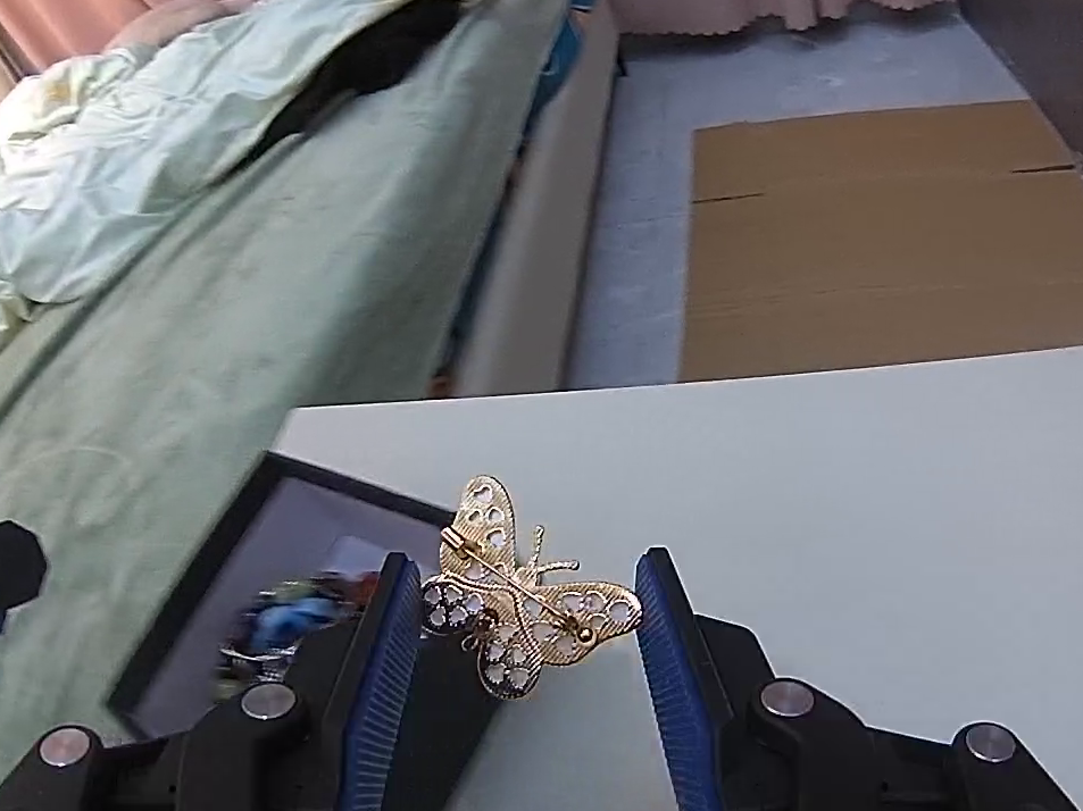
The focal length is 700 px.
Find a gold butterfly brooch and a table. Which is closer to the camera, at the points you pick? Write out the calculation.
Gold butterfly brooch: at (528, 621), depth ≈ 12.0 cm
Table: at (921, 531), depth ≈ 19.7 cm
Depths: 12.0 < 19.7
Closer to the camera: gold butterfly brooch
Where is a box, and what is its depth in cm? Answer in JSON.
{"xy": [182, 610], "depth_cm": 22.1}
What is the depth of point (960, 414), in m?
0.216
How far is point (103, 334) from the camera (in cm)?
53.4
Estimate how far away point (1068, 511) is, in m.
0.176
